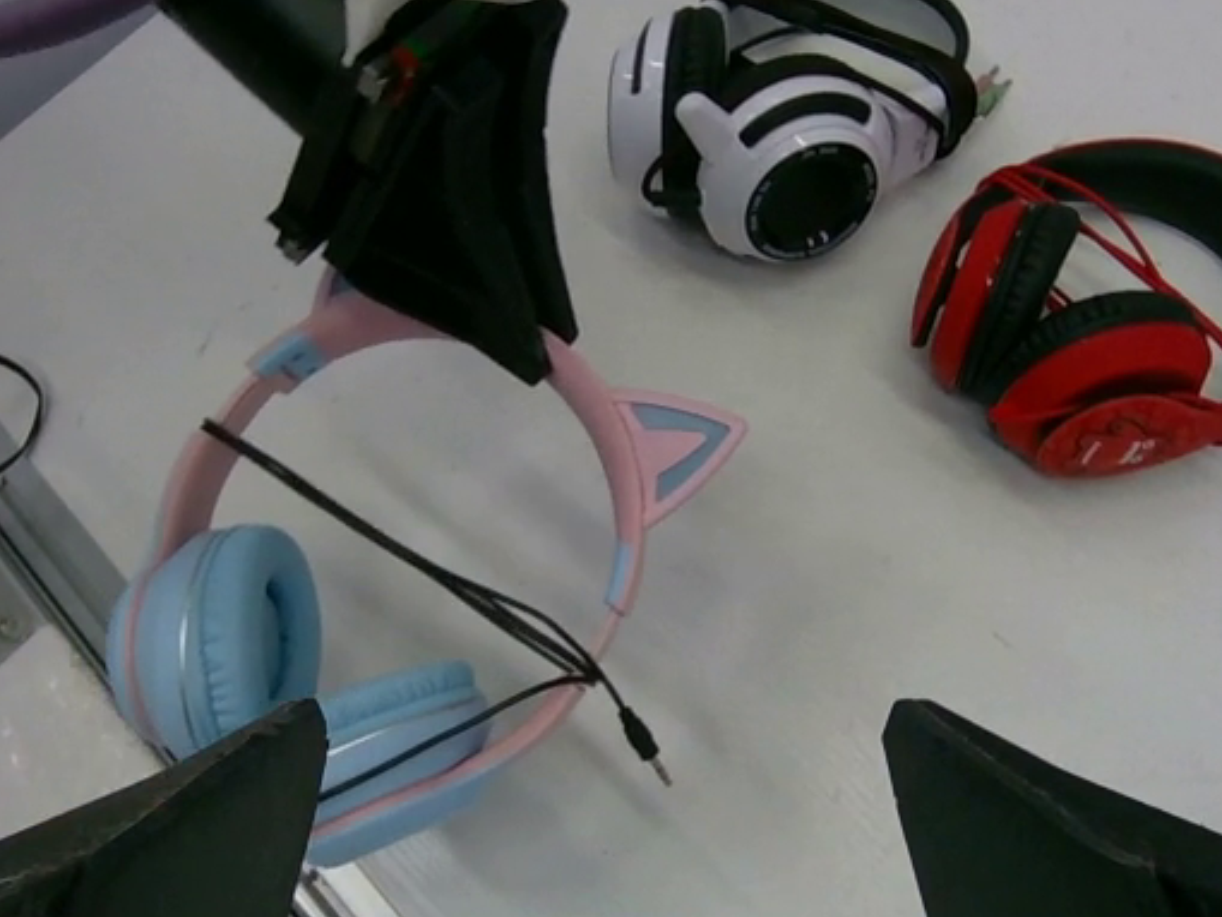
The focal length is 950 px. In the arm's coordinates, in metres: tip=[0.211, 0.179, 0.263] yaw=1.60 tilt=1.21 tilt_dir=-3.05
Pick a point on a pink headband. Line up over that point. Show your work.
Pink headband: pixel (661, 445)
Spot straight below the gripper: (720, 836)
Offset right in the picture ≈ -0.006 m
Offset up in the picture ≈ 0.125 m
Picture right, in the arm's axes = (cos(yaw), sin(yaw)) = (cos(1.60), sin(1.60)) = (-0.029, 1.000)
Picture up, in the arm's axes = (-sin(yaw), cos(yaw)) = (-1.000, -0.029)
Move = offset right · picture right + offset up · picture up = -0.006 · (-0.029, 1.000) + 0.125 · (-1.000, -0.029) = (-0.125, -0.010) m
New position = tip + move = (0.211, 0.179) + (-0.125, -0.010) = (0.086, 0.169) m
Distance to move = √((-0.125)² + (-0.010)²) = 0.125 m
Lined up to begin with (within 0.02 m)? 0.125 ≥ 0.02, so no
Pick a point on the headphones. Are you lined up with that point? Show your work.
Headphones: pixel (774, 152)
Spot straight below the gripper: (720, 836)
Offset right in the picture ≈ 0.045 m
Offset up in the picture ≈ 0.288 m
Picture right, in the arm's axes = (cos(yaw), sin(yaw)) = (cos(1.60), sin(1.60)) = (-0.029, 1.000)
Picture up, in the arm's axes = (-sin(yaw), cos(yaw)) = (-1.000, -0.029)
Move = offset right · picture right + offset up · picture up = 0.045 · (-0.029, 1.000) + 0.288 · (-1.000, -0.029) = (-0.289, 0.037) m
New position = tip + move = (0.211, 0.179) + (-0.289, 0.037) = (-0.078, 0.216) m
Distance to move = √((-0.289)² + 0.037²) = 0.291 m
Lined up (within 0.02 m)? 0.291 ≥ 0.02, so no
